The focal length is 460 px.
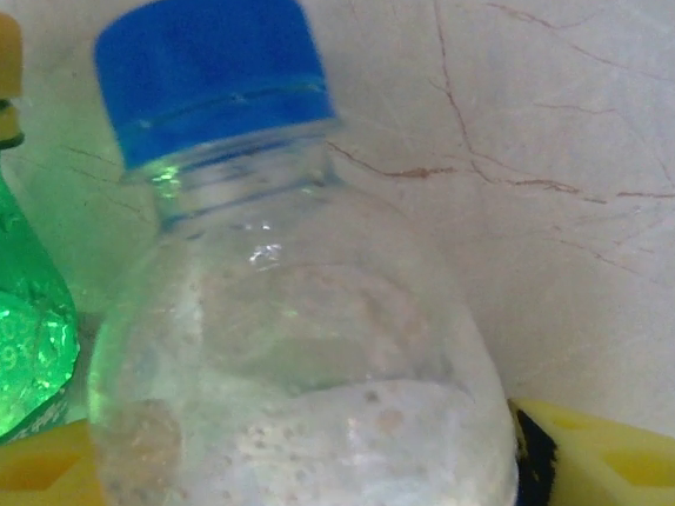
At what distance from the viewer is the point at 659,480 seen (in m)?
0.07

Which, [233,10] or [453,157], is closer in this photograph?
[233,10]

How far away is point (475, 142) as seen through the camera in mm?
85

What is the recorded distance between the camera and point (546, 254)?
0.292ft

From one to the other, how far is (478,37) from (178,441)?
8.0 cm

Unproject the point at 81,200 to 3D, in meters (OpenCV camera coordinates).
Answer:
(-0.058, -0.012, 0.103)

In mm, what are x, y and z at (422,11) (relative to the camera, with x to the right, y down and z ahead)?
(15, -42, 81)

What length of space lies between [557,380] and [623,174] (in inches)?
1.68

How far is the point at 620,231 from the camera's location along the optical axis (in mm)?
86

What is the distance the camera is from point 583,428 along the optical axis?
0.08 metres

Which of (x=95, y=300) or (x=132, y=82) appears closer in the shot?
(x=132, y=82)

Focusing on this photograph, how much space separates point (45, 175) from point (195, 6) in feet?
0.21

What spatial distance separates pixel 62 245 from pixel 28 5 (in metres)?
0.05

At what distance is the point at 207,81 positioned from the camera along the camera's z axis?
0.209 feet

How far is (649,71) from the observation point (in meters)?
0.08

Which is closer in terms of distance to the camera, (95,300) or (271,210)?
(271,210)

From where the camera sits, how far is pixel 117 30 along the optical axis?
6.5cm
